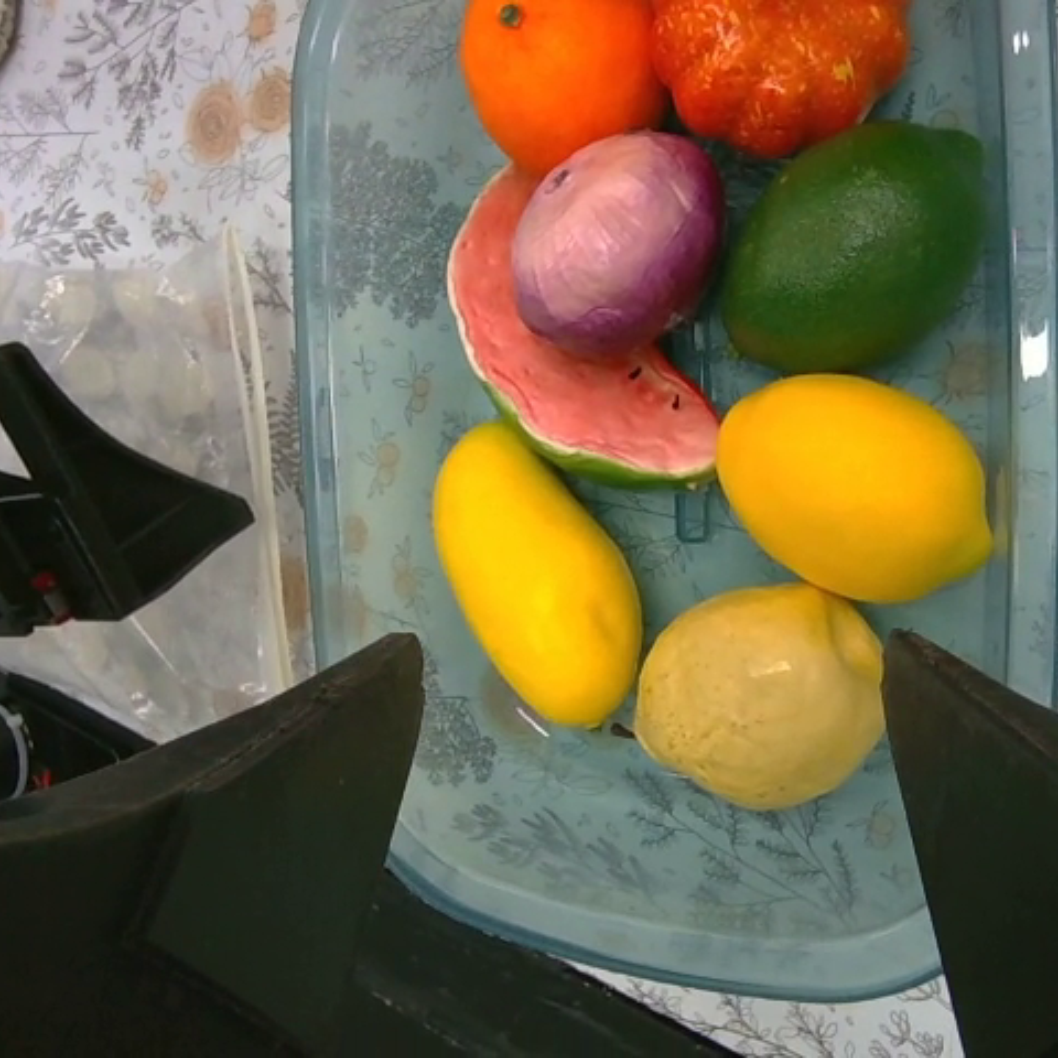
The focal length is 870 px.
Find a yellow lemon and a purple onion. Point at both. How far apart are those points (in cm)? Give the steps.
Yellow lemon: at (847, 474), depth ~ 24.6 cm
Purple onion: at (618, 241), depth ~ 25.2 cm
Offset across the image ~ 9.5 cm
Depth offset = 25.2 - 24.6 = 0.6 cm
Distance = sqrt(offset across the image**2 + depth offset**2) = sqrt(9.5**2 + 0.6**2) = 9.5 cm
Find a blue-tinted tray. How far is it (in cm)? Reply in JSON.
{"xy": [554, 838], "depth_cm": 37.7}
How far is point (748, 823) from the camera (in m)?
0.34
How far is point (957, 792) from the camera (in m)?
0.11
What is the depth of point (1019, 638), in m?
0.22
